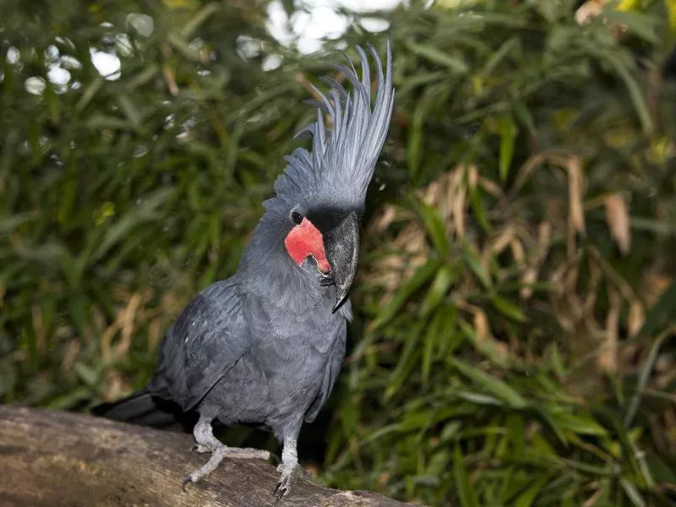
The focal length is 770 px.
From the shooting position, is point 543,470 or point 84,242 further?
point 84,242

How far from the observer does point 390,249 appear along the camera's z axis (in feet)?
7.35

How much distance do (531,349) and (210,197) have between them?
1067mm

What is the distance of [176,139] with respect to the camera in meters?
2.35

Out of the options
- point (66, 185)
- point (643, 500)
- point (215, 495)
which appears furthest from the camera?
point (66, 185)

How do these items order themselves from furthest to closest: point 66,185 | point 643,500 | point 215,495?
point 66,185
point 643,500
point 215,495

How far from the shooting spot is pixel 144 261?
7.89 ft

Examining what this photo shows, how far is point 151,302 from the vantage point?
238 centimetres

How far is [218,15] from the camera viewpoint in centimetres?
255

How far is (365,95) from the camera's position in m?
1.49

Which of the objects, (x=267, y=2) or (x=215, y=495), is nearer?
(x=215, y=495)

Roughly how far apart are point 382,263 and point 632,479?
0.89 meters

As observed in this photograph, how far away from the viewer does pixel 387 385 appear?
2184 mm

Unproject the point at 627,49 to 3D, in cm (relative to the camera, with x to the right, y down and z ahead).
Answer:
(92, -65, 246)

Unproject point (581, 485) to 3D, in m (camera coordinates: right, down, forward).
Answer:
(0.65, 0.62, 2.05)

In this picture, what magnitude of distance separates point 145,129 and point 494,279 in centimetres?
114

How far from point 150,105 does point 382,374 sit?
109cm

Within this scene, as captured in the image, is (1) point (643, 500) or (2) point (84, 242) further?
(2) point (84, 242)

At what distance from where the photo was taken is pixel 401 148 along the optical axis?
7.64 ft

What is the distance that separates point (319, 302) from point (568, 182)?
116 cm

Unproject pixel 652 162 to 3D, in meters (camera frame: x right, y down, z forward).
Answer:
(1.04, -0.30, 2.55)

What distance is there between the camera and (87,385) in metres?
2.38

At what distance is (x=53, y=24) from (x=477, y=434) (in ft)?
5.77
